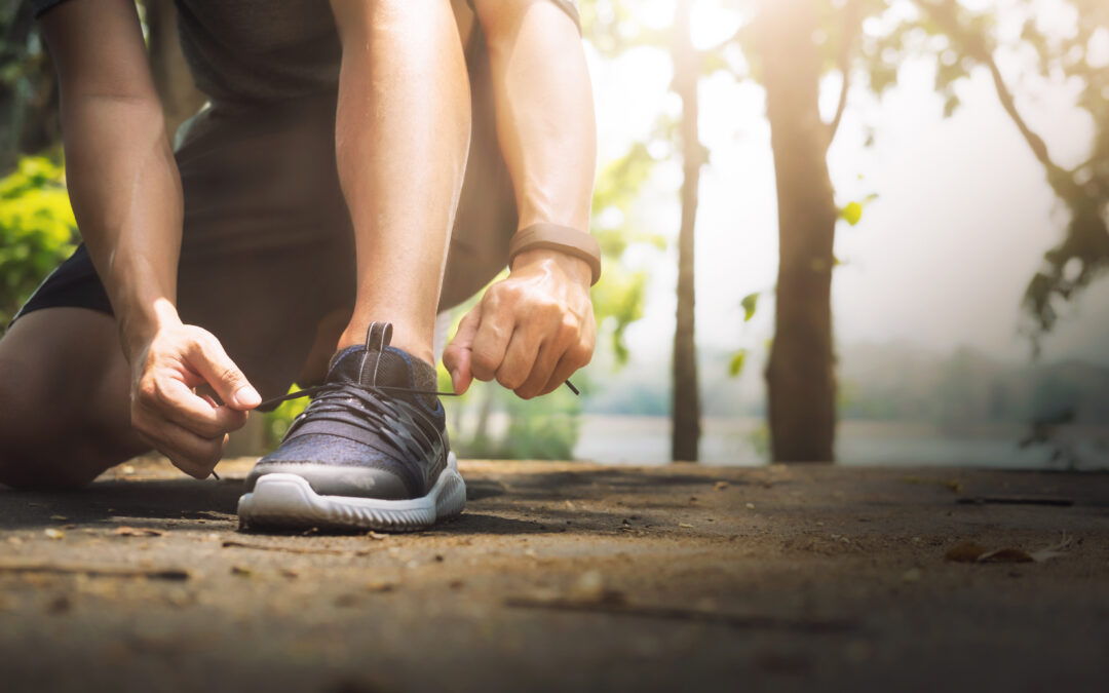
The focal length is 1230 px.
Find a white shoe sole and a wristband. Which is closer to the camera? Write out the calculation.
White shoe sole: at (349, 508), depth ≈ 85.2 cm
Wristband: at (559, 244), depth ≈ 98.1 cm
Depths: 85.2 < 98.1
Closer: white shoe sole
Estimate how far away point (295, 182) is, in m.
1.342
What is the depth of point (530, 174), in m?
1.043
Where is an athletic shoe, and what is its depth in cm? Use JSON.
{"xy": [362, 449], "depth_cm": 88.0}
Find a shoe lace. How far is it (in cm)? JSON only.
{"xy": [374, 414], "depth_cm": 90.8}
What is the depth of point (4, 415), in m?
1.177
